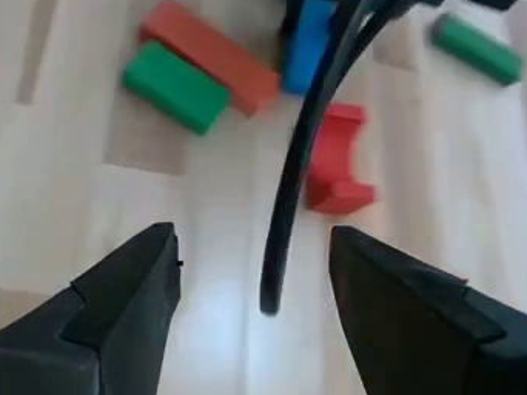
Sweeping the red arch farther from the red bar at <208, 51>: fingers go on which side of the red arch, right or left, in the camera view? Answer in JSON.
=> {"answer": "left"}
Suppose the robot picks up the green bar at <173, 87>, then the red arch. Which way does its hand move between the picks, left or right? Answer in JSON.
=> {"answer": "right"}
Turn the image a quarter turn counterclockwise. Which of the red arch or the green bar at <173, 87> would then be further right? Answer in JSON.
=> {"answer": "the red arch"}
